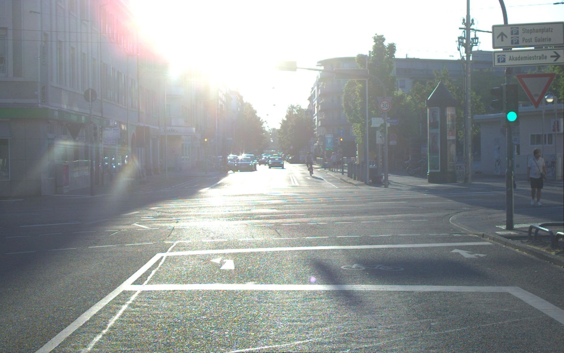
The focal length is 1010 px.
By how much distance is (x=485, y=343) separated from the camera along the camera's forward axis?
8.47 m

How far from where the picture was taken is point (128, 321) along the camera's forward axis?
9508 mm

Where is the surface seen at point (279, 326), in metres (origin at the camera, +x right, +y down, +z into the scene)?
(0.00, 1.41, 9.29)

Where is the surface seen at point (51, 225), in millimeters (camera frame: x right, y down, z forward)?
(-5319, 1224, 23466)

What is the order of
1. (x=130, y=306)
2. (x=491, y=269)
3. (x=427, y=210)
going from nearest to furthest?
(x=130, y=306), (x=491, y=269), (x=427, y=210)

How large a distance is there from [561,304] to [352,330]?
3043 mm

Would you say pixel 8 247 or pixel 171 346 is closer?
pixel 171 346

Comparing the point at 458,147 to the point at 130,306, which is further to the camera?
the point at 458,147

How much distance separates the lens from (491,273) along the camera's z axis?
13.7m

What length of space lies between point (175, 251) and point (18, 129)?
2700 cm

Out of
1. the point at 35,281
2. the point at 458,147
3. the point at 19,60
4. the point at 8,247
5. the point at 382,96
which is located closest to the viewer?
the point at 35,281

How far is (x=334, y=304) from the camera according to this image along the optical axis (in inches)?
420

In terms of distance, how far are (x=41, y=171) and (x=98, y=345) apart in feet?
116

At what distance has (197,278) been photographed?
13.0 metres

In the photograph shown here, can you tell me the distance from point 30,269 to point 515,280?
6871 millimetres

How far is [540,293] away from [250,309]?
3.75 meters

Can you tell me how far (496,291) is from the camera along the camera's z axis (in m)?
11.9

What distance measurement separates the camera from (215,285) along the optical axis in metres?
12.1

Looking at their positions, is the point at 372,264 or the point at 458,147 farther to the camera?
the point at 458,147

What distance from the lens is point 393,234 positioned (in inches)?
799

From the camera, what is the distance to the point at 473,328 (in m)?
9.25

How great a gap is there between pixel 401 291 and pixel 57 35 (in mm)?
35715

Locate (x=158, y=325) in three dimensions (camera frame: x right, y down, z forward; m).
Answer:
(-1.13, 1.39, 9.28)
